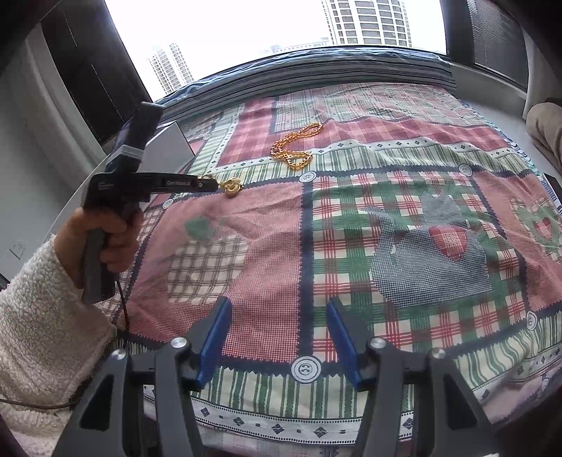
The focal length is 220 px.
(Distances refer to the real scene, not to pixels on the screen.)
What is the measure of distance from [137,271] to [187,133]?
48.4 centimetres

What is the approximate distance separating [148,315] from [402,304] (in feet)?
0.865

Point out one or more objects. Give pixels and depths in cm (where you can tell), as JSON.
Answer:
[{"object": "fleecy cream sleeve", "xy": [42, 309]}, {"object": "patchwork bedspread", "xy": [351, 225], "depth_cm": 21.0}]

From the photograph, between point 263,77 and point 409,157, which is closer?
point 409,157

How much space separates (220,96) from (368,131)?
502mm

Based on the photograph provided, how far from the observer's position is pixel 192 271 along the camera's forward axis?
9.47 inches

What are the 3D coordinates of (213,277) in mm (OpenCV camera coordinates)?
(-70, 37, 227)

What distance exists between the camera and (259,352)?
0.166m

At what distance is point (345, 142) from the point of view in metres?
0.298

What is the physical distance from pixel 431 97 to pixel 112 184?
692mm

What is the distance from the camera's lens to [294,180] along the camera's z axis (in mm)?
287

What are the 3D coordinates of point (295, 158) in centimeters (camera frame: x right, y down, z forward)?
(2.8, -13.1, 31.7)

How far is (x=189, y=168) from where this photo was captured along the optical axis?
0.403 metres

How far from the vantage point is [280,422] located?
12.3 centimetres

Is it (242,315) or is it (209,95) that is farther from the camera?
(209,95)

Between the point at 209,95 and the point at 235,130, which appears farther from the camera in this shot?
the point at 209,95

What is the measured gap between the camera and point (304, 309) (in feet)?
0.587

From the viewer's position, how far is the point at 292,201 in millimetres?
259
